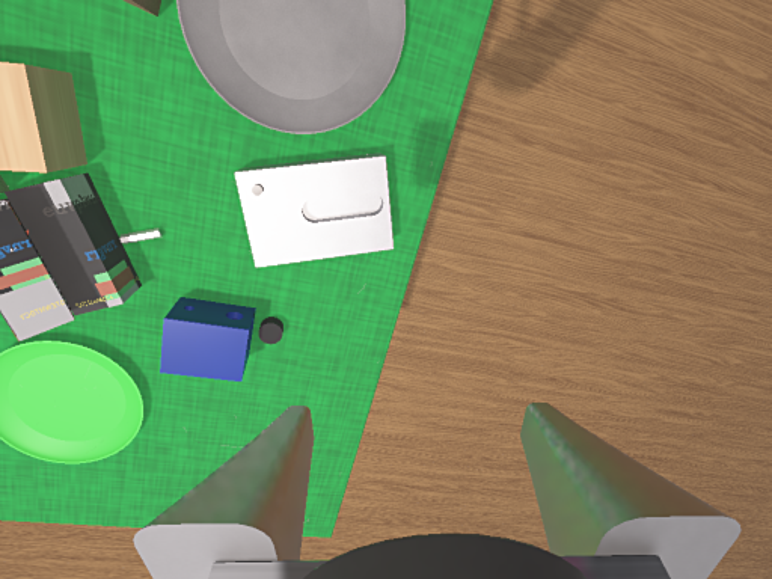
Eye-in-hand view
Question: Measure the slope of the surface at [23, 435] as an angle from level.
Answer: approx. 24 deg

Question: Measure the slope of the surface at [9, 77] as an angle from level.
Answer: approx. 0 deg

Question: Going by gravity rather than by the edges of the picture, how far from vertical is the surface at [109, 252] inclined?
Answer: approx. 0 deg

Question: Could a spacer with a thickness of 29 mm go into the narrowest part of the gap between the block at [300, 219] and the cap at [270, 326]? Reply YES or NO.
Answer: YES

